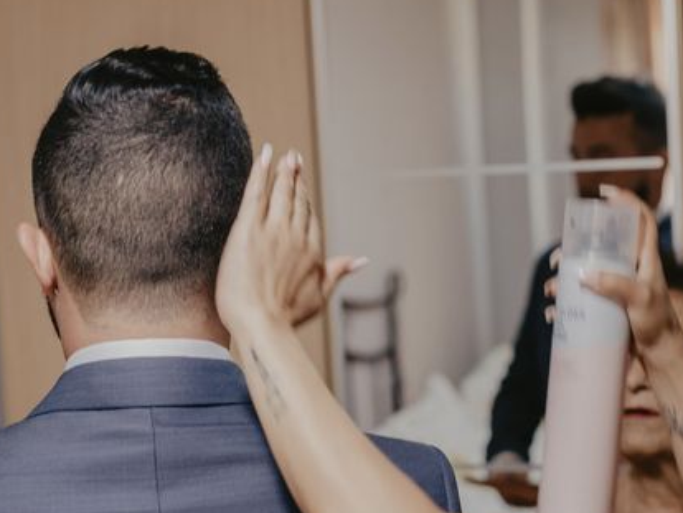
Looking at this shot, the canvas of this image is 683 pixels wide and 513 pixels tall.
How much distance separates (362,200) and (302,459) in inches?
31.7

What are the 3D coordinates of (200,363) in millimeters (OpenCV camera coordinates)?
(-106, 81, 955)

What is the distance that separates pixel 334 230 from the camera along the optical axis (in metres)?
1.64

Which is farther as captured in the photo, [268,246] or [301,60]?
[301,60]

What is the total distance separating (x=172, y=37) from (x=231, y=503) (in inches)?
36.4

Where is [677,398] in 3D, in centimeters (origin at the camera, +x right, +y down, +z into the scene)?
(32, 14, 120)

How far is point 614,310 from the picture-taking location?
39.8 inches

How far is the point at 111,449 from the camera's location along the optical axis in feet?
3.02

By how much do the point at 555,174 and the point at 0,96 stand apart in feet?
2.51

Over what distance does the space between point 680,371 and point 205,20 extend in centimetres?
83

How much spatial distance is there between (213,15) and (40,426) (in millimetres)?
879

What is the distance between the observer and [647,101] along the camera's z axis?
1.49 meters

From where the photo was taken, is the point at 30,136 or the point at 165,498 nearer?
the point at 165,498

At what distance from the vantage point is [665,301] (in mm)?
1138

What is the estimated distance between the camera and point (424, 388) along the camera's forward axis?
5.37 feet

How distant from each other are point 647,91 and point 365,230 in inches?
15.8

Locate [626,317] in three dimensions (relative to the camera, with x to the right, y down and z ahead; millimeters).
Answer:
(232, 50, 1021)

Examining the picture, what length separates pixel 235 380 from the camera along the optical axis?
969 mm

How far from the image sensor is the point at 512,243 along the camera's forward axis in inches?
62.4

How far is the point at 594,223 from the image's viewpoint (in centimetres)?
102

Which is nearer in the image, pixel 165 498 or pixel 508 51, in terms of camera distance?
pixel 165 498
